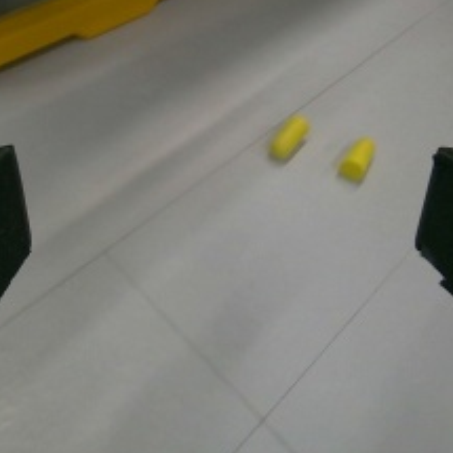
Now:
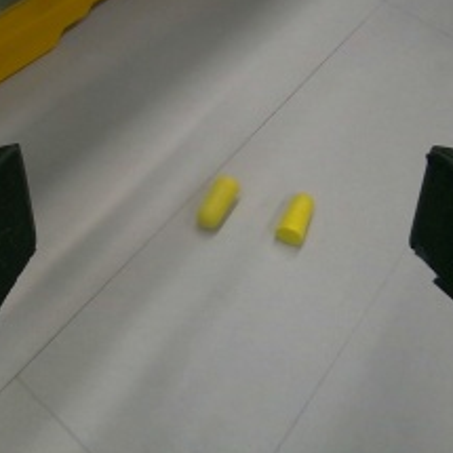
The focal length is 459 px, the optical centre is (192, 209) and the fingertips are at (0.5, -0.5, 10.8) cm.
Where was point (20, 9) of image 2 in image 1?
out of view
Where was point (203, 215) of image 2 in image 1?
[273, 150]
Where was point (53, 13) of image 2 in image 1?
out of view
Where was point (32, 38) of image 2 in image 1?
out of view
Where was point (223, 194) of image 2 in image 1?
[291, 136]
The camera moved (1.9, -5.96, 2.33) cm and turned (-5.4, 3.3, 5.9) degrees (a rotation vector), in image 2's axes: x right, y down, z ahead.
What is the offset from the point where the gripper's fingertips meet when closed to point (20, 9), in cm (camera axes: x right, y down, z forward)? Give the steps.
Same point in image 1: out of view, so can't triangulate
Depth ≈ 23.9 cm
Right of the camera = (x - centre x) * depth / focal length = (20 - 192) * 23.9 / 459 = -9.0 cm
Down from the camera = (y - centre y) * depth / focal length = (9 - 209) * 23.9 / 459 = -10.4 cm
From the fingertips = (right, down, depth) - fingertips = (-9.0, -10.4, 23.9) - (0.5, -0.5, 10.8) = (-9.5, -9.9, 13.1) cm
Between the fingers? no
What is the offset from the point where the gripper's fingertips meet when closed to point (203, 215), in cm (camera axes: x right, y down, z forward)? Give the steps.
Same point in image 1: (273, 150)
Lens distortion: small
Without the rotation = (273, 150) rotated by (5.4, -3.3, -5.9) degrees = (238, 99)
Parallax in y = 99 - 215 = -116 px
Pixels from centre = 99 - 209 = -110 px
Depth = (focal length * move down - pixels from centre * move ahead) / parallax = (459 * (-5.96) - (-110) * 2.33) / (-116) = (-2735.64 - (-256.3)) / (-116) = -2479.34 / (-116) = 21.4 cm
Right of the camera = (x - centre x) * depth / focal length = (203 - 192) * 21.4 / 459 = 0.5 cm
Down from the camera = (y - centre y) * depth / focal length = (215 - 209) * 21.4 / 459 = 0.3 cm
From the fingertips = (right, down, depth) - fingertips = (0.5, 0.3, 21.4) - (0.5, -0.5, 10.8) = (0.0, 0.8, 10.6) cm
Between the fingers? no
